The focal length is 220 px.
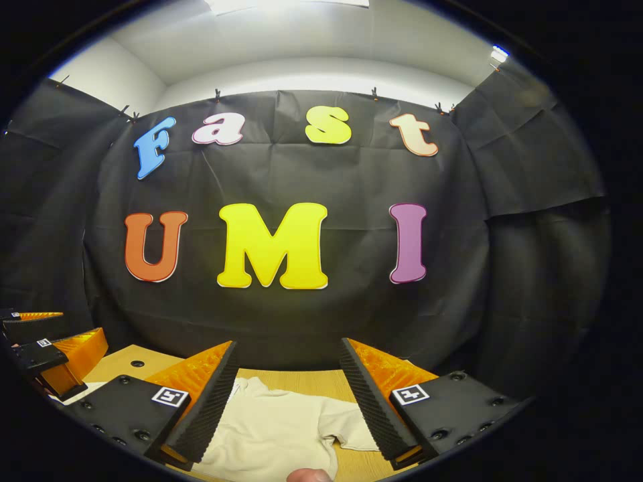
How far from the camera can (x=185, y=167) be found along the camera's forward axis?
63.9 cm

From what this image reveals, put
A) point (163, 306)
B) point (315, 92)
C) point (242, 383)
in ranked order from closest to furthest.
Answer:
point (242, 383)
point (163, 306)
point (315, 92)

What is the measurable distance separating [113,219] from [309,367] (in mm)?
983

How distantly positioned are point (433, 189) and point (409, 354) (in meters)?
0.739

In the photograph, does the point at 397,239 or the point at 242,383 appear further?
the point at 397,239

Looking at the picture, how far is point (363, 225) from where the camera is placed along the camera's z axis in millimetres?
710

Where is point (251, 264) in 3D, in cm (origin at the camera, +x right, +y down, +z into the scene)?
(-21.6, 8.2, 63.6)

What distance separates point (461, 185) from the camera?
0.774 meters

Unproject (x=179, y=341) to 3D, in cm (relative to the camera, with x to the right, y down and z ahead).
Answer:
(-49.4, 41.5, 56.4)

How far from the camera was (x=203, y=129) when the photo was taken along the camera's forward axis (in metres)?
0.670

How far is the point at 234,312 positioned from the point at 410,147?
3.288 ft

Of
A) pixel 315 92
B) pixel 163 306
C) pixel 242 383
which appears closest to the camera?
pixel 242 383

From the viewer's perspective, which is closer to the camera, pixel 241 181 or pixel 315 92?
pixel 241 181

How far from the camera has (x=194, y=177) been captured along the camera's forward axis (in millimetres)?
644

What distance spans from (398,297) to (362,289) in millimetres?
147

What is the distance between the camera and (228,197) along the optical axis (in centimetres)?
65.8

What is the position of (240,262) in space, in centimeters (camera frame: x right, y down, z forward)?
(-25.3, 7.5, 63.2)

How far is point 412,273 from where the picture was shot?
0.708 m

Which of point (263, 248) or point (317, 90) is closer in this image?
point (263, 248)

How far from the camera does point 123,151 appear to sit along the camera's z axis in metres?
0.530

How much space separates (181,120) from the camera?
0.640 m

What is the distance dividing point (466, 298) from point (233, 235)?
36.67 inches

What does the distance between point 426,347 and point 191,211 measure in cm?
105.2
